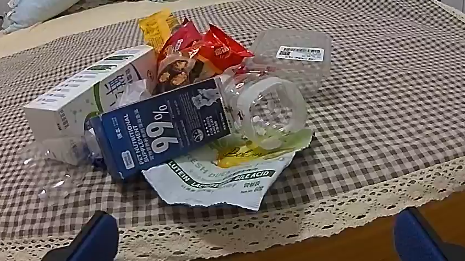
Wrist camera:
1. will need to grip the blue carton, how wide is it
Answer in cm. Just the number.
6.1
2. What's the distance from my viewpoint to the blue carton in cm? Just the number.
29.4
